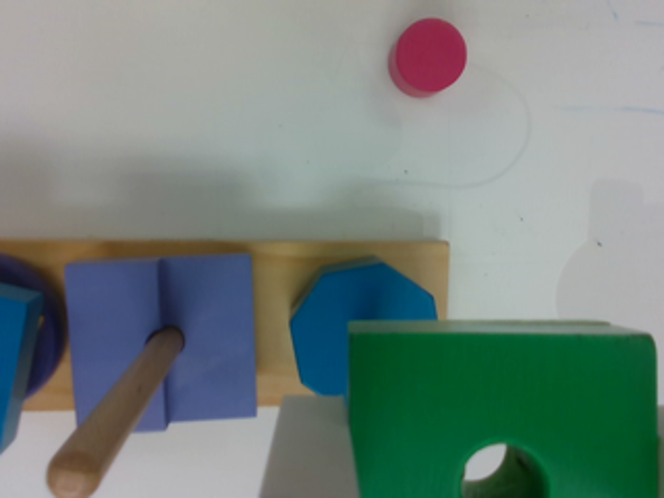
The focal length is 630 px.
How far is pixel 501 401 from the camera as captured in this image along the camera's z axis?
0.361 ft

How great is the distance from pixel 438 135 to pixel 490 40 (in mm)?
56

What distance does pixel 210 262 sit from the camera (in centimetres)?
29.4

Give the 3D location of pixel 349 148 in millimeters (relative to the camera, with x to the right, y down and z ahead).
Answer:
(8, -53, 337)

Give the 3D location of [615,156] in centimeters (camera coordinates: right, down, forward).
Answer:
(15.2, -4.9, 34.6)

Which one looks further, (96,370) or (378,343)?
(96,370)

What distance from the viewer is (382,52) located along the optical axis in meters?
0.33

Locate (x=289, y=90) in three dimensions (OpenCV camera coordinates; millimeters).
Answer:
(-23, -82, 332)

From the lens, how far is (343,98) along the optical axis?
1.097 ft

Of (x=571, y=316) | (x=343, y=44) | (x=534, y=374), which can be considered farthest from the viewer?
(x=571, y=316)

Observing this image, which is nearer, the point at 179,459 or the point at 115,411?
the point at 115,411

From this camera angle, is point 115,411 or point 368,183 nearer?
point 115,411

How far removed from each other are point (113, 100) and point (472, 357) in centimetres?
27.3

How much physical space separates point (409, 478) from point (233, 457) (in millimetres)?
261

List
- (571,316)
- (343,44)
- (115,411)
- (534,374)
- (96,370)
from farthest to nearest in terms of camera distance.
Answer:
1. (571,316)
2. (343,44)
3. (96,370)
4. (115,411)
5. (534,374)

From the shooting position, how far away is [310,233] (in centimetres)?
34.1

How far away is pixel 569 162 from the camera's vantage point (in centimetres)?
34.5

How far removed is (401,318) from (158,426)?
0.399 ft

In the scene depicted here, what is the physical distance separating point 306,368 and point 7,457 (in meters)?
0.18

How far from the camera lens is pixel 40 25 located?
32.2 centimetres

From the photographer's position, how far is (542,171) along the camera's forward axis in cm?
34.5

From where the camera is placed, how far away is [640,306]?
35.6 centimetres

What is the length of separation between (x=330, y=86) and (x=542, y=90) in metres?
0.11
